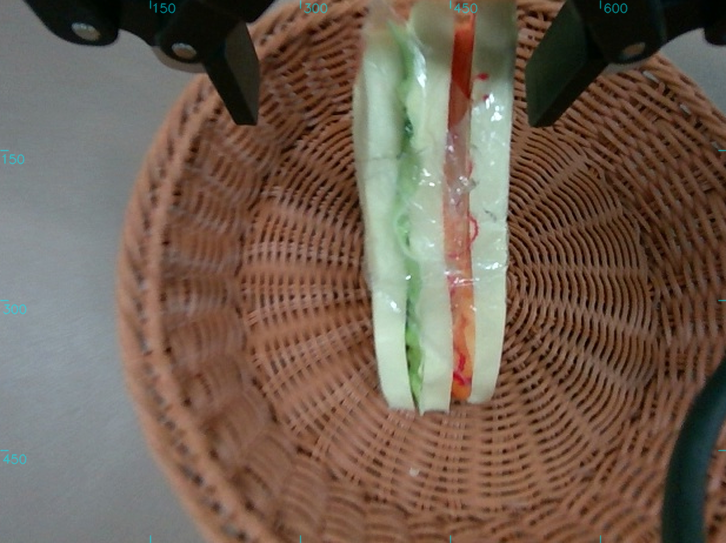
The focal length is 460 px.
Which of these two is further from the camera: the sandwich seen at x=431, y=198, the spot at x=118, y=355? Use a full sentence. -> Comparing the sandwich seen at x=431, y=198 with the spot at x=118, y=355, the object at greater depth is the spot at x=118, y=355.
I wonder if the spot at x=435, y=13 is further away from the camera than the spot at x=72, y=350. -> no
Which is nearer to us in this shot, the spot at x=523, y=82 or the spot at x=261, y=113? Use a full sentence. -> Measured from the camera, the closer of the spot at x=523, y=82 and the spot at x=261, y=113 is the spot at x=261, y=113.
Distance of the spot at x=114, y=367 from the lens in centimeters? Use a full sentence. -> In this image, the depth of the spot at x=114, y=367 is roughly 21.2 cm.
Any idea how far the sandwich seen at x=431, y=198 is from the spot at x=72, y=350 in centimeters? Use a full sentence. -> The distance from the sandwich seen at x=431, y=198 to the spot at x=72, y=350 is 18.2 cm.
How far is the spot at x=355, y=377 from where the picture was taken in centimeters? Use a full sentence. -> Seen from the camera, the spot at x=355, y=377 lies at a depth of 21.0 cm.
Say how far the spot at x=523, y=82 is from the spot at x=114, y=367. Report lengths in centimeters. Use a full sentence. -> Between the spot at x=523, y=82 and the spot at x=114, y=367, the distance is 25.1 cm.
